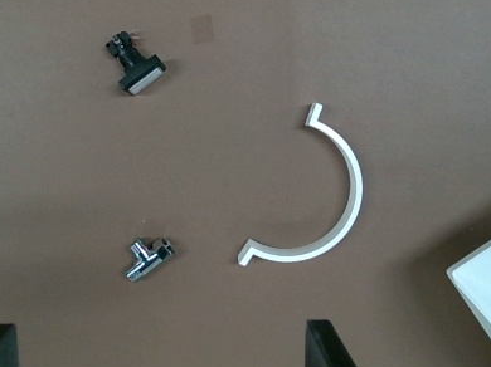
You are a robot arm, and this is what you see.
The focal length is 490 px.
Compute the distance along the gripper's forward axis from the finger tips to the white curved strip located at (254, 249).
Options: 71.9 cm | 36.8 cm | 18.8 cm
36.8 cm

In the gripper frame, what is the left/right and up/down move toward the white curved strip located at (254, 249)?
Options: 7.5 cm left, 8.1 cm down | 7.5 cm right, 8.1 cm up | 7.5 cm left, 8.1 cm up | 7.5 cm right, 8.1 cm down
7.5 cm right, 8.1 cm down

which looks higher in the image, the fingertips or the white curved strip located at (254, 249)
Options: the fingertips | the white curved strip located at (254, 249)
the white curved strip located at (254, 249)

